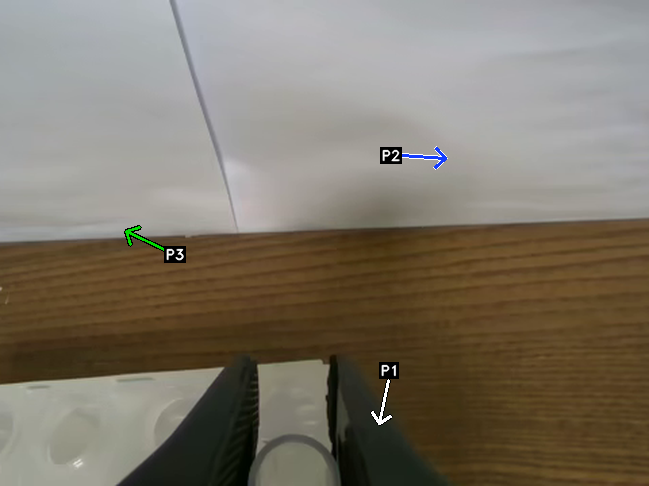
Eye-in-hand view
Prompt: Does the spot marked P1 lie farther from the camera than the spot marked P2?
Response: no

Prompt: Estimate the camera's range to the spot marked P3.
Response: Somewhere near 0.278 m.

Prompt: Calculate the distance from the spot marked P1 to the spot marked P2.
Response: ~0.201 m

